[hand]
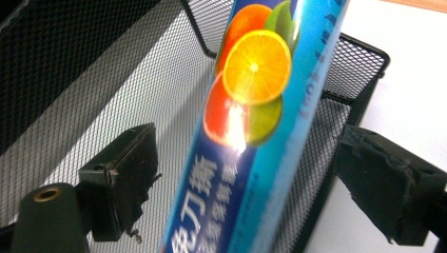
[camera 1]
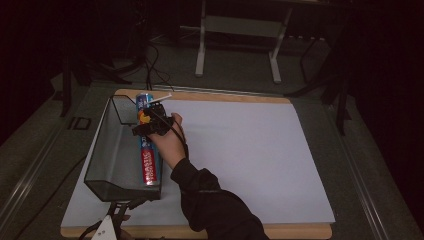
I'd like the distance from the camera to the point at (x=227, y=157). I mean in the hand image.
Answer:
10.3 centimeters
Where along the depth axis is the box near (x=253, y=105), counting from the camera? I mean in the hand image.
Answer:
10.1 centimeters
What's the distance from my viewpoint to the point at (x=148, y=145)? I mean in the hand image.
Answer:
8.6 centimeters
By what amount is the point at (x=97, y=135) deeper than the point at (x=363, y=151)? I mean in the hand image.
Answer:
19.0 centimeters
